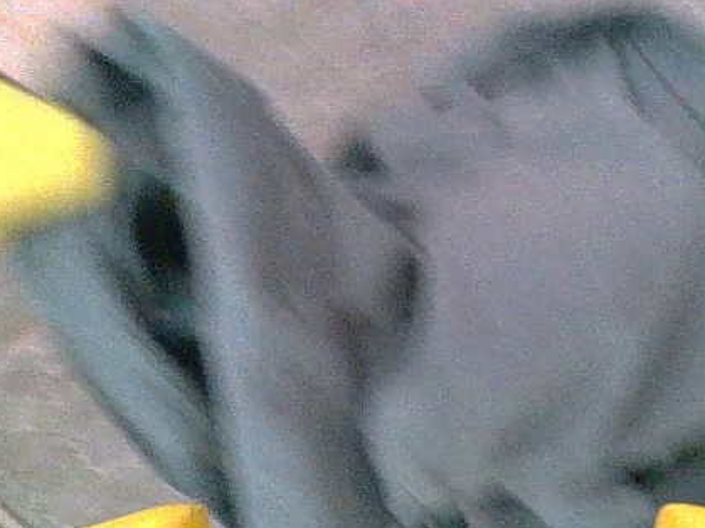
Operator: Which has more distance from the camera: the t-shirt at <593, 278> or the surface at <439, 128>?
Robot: the surface at <439, 128>
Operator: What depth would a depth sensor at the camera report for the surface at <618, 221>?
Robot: about 183 mm
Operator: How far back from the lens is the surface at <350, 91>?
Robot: about 411 mm
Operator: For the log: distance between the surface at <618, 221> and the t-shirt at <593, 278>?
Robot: about 21 mm
